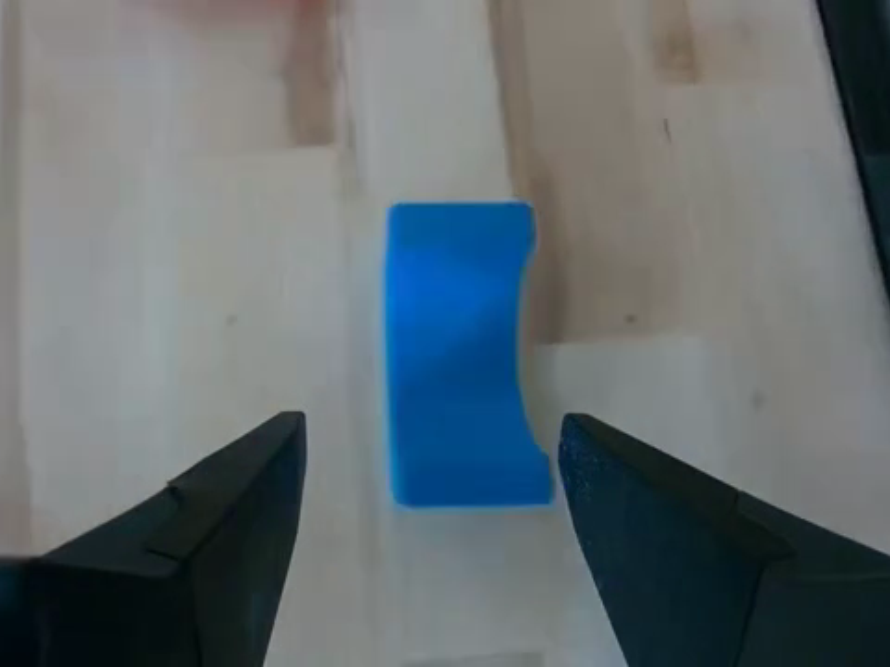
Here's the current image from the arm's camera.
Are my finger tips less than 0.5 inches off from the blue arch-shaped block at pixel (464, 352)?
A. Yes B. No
B

